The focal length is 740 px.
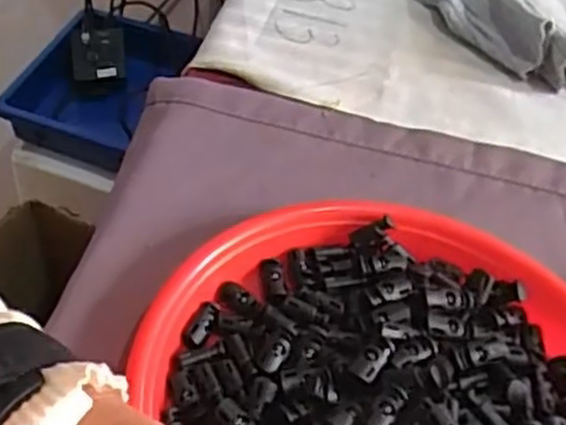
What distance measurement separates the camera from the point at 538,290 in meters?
0.45

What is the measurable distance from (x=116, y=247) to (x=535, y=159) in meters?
0.29

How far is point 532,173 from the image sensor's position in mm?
535

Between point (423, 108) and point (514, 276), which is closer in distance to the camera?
point (514, 276)

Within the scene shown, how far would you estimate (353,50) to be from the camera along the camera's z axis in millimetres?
618

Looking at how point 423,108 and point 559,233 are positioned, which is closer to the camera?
point 559,233

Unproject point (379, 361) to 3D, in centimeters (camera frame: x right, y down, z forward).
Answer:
(4.6, 7.4, 39.8)

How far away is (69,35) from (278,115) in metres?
0.57

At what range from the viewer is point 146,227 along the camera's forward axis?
47.3cm

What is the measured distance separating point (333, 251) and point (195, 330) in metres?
0.10

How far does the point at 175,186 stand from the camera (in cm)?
49.5

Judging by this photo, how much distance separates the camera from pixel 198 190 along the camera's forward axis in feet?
1.62

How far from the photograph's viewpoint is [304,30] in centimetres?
62.8

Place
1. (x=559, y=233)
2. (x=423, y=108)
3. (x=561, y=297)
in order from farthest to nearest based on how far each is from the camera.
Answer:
(x=423, y=108) > (x=559, y=233) > (x=561, y=297)

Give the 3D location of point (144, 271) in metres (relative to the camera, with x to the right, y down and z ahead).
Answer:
(-0.087, 0.036, 0.455)

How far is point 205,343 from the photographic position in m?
0.41

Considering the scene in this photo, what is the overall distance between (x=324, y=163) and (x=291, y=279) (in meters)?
0.11

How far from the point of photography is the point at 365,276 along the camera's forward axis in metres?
0.45

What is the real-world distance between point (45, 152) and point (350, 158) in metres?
0.52

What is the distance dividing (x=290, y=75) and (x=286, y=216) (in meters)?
0.17

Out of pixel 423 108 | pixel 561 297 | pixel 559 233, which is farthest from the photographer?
pixel 423 108

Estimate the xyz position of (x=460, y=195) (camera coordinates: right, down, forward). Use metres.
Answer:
(0.114, -0.013, 0.523)

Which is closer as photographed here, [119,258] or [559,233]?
[119,258]
